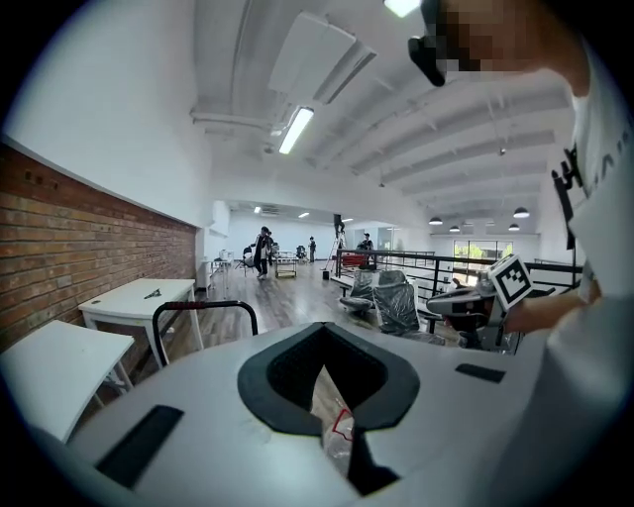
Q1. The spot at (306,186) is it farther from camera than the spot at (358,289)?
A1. Yep

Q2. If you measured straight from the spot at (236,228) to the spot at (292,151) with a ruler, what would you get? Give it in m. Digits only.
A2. 3.22

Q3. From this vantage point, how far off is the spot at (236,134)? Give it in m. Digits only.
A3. 2.11

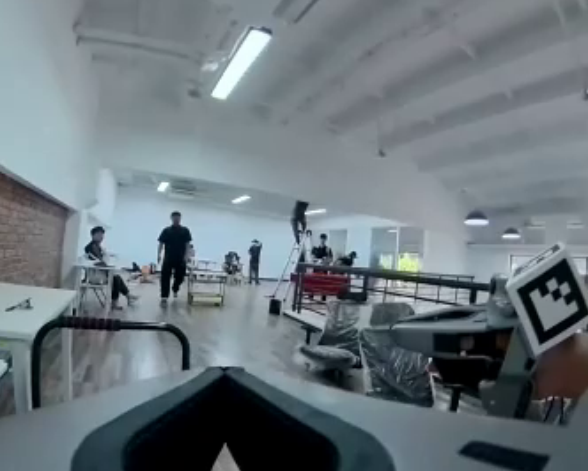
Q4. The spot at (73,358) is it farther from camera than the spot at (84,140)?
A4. Nope

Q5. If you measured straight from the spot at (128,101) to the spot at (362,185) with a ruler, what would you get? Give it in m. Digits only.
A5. 4.28

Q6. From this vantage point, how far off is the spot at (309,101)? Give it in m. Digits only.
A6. 3.87

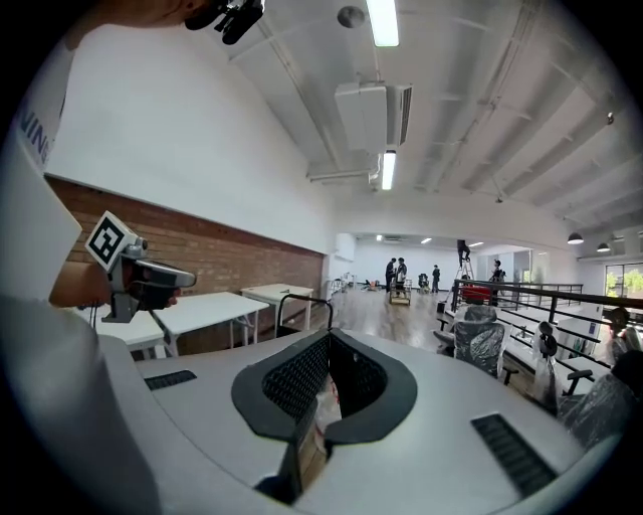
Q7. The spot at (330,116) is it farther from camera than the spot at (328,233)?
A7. Nope

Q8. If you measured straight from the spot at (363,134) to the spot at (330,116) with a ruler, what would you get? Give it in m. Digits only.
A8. 0.76

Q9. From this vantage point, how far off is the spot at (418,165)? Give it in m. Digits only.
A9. 2.72

